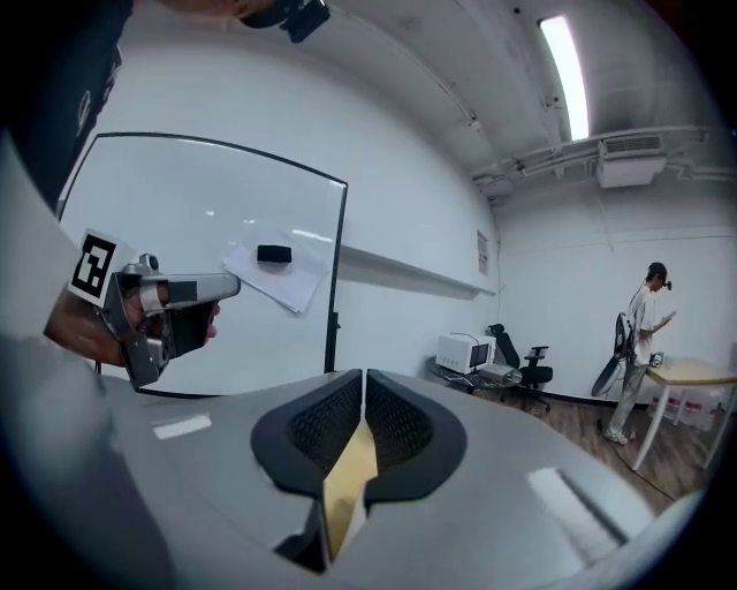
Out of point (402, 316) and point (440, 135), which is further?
point (440, 135)

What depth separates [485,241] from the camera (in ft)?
7.008

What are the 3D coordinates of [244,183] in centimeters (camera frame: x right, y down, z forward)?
(-44.0, -37.9, 48.3)

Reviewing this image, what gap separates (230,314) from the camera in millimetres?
465

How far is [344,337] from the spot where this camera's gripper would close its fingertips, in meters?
0.991

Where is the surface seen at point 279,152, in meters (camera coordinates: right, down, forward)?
(-0.446, -0.686, 0.675)

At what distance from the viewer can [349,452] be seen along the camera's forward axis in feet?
1.383

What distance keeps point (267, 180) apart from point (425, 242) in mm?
1120

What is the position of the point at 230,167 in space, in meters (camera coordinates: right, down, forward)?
(-0.496, -0.442, 0.449)

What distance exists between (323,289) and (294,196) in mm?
378

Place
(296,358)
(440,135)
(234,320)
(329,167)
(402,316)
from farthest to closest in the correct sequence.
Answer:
(440,135)
(402,316)
(329,167)
(296,358)
(234,320)

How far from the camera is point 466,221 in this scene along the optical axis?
5.910 ft

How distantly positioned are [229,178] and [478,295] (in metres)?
2.652

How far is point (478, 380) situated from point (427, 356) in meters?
0.559

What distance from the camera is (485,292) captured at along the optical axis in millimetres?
2182

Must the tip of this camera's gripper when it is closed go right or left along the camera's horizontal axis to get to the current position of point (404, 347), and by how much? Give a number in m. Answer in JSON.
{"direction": "right", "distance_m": 0.294}

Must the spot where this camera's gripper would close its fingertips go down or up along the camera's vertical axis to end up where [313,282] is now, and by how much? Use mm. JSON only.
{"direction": "up", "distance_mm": 82}

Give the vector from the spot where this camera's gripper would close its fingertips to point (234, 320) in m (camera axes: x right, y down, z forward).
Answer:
(-0.422, 0.043, 0.364)

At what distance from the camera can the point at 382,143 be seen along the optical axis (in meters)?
1.105

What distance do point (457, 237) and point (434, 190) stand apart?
524 millimetres

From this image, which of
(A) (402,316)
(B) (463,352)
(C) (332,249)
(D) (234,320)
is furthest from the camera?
(A) (402,316)

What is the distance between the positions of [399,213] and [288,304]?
95.2 cm

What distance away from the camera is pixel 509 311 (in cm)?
220.8

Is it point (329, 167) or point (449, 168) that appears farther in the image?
point (449, 168)

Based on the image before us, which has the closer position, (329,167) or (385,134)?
(329,167)

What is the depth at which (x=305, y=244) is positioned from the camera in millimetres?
614

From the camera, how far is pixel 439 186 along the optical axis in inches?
59.44
